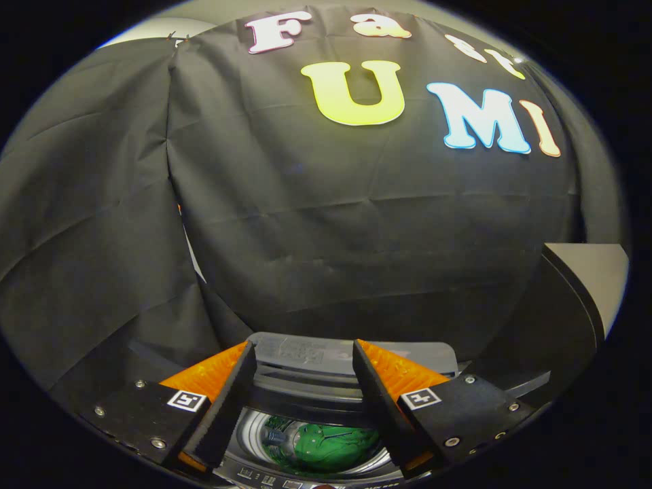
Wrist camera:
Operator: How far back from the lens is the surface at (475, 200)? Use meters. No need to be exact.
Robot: Depth: 0.52 m.
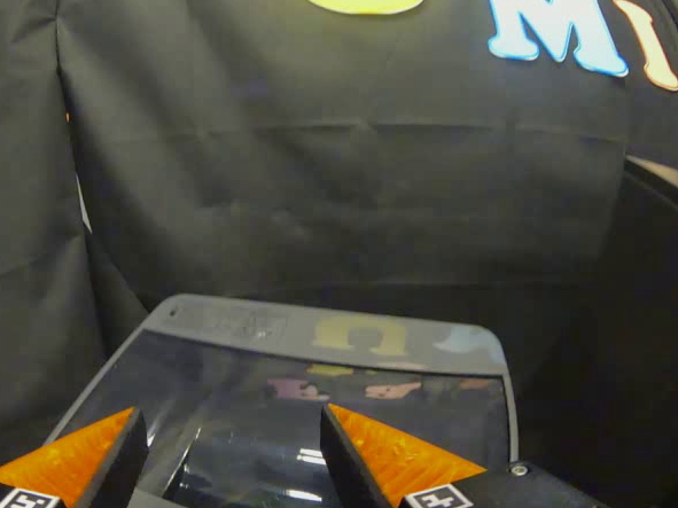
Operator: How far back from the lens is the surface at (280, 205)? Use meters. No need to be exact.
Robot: Depth: 0.56 m.
